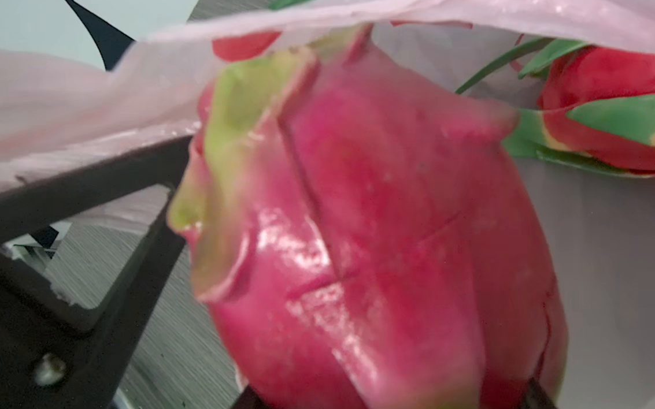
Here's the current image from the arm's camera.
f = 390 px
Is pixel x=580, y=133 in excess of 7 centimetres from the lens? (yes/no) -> yes
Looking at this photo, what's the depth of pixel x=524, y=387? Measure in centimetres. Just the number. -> 7.7
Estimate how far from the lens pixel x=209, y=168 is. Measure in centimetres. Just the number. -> 7.4
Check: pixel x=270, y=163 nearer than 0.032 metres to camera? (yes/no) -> no
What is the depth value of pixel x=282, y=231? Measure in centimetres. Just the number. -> 6.5
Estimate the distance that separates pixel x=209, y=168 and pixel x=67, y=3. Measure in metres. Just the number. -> 0.489
